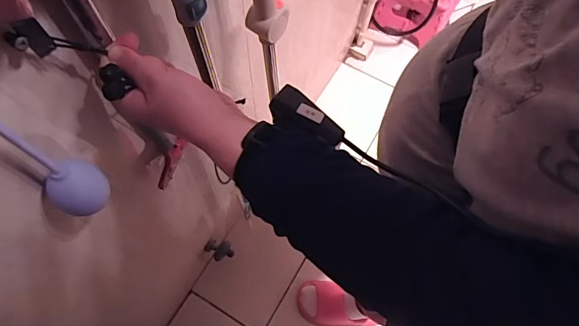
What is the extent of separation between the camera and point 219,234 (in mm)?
1084

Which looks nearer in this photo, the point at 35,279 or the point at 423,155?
the point at 423,155

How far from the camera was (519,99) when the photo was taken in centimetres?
19.6

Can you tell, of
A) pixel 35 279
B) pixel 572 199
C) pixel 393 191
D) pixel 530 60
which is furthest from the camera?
pixel 35 279

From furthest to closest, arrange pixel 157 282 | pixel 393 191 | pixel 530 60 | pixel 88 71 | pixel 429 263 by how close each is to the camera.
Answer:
1. pixel 157 282
2. pixel 88 71
3. pixel 393 191
4. pixel 429 263
5. pixel 530 60

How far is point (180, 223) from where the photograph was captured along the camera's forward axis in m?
0.832

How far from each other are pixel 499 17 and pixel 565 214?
0.153 metres

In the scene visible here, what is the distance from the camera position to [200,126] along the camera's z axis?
12.99 inches

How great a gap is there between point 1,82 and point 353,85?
1.254 m

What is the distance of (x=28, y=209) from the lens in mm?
399

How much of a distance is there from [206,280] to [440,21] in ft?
3.553

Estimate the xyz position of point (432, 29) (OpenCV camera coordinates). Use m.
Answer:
(0.478, -0.447, 1.387)

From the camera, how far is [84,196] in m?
0.401

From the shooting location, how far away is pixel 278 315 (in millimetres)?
1120

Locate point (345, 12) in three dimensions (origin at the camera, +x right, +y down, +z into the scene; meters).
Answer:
(0.162, -0.436, 1.205)

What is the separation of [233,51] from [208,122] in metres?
0.342

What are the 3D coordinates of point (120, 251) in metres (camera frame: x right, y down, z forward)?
(-0.259, 0.136, 0.630)

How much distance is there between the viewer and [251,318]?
112.4 centimetres

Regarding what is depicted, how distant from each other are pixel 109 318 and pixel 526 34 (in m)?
0.785

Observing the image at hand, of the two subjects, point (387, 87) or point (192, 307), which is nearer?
point (192, 307)

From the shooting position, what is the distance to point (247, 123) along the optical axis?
34.0 centimetres

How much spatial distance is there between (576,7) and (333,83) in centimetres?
127.4

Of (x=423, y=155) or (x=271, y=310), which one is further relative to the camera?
(x=271, y=310)
